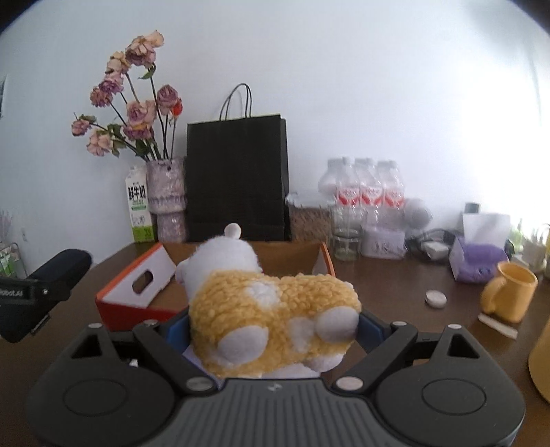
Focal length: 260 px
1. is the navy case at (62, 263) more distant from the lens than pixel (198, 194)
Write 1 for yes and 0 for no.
0
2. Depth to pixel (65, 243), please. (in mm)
941 millimeters
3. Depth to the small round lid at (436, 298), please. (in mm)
382 millimeters
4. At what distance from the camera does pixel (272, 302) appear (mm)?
112 millimeters
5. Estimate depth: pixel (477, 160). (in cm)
55.2 centimeters
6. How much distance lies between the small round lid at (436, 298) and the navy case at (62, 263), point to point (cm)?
53.8 centimeters
